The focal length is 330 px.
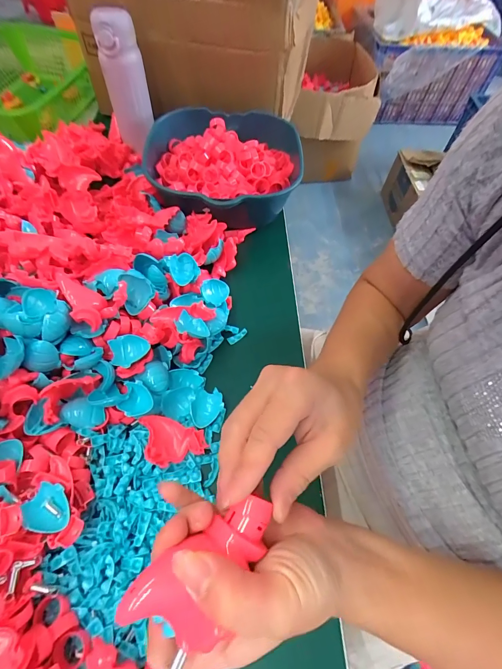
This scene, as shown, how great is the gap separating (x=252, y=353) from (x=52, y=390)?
245 millimetres

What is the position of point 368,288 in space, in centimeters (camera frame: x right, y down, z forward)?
(13.6, -5.3, 37.6)

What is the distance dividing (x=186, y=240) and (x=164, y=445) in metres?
0.304

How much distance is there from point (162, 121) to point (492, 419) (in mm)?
644

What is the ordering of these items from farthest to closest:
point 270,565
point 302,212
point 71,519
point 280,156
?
point 302,212, point 280,156, point 71,519, point 270,565

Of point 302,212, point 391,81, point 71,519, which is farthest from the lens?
point 391,81

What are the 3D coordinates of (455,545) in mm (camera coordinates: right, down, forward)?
(196, 202, 313)

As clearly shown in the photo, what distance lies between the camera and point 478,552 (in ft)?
0.977

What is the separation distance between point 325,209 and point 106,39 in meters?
1.406

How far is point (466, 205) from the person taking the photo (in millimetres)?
244

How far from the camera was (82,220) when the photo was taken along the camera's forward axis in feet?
1.530

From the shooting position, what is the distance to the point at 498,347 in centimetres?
23.4

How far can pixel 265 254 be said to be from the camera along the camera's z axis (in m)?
0.564

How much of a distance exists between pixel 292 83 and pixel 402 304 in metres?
0.591

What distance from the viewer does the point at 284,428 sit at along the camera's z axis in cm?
19.0

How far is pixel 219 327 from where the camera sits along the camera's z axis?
43.3 centimetres

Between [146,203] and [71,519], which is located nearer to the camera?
[71,519]

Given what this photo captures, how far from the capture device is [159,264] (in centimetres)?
45.2

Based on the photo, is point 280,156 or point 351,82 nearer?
point 280,156

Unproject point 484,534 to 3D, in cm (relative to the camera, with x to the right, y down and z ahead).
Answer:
(20.8, 17.8, 29.1)

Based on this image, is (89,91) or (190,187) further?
(89,91)

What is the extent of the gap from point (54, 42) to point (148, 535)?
3.865 ft

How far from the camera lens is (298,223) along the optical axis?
5.332ft
